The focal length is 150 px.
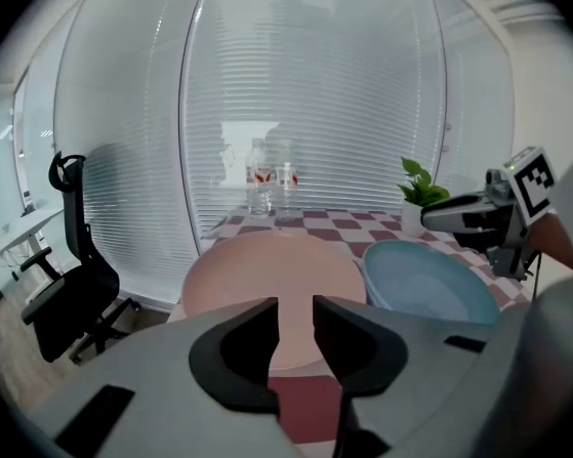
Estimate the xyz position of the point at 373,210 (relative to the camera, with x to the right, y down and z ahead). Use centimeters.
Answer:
(35.9, -7.6, 58.0)

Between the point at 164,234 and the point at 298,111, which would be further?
the point at 164,234

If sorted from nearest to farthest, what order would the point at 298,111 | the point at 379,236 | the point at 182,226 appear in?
the point at 379,236 < the point at 298,111 < the point at 182,226

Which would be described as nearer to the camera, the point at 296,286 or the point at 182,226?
the point at 296,286

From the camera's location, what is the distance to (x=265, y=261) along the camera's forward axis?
0.28 m

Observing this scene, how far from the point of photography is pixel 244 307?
8.6cm

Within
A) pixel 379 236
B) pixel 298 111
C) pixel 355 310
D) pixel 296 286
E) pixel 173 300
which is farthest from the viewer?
pixel 173 300

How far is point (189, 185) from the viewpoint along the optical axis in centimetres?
51.5

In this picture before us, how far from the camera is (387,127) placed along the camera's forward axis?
0.45 m

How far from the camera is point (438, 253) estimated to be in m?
0.23

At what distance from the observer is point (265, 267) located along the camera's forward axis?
10.38 inches

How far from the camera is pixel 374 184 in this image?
54.8 cm

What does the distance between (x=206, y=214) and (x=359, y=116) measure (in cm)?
67.2

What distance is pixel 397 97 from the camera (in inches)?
15.52

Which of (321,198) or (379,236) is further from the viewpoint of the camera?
(321,198)

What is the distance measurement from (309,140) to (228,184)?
12.64 inches

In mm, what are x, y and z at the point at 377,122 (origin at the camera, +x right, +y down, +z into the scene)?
(332, -396, 446)

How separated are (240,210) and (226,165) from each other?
16.7 cm

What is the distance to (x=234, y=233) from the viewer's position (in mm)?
375

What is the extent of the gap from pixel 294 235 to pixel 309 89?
47.9 centimetres

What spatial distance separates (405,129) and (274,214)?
24.53 inches

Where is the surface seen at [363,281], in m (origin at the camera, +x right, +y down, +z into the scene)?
(0.104, 0.072, 0.190)

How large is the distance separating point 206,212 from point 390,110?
806mm
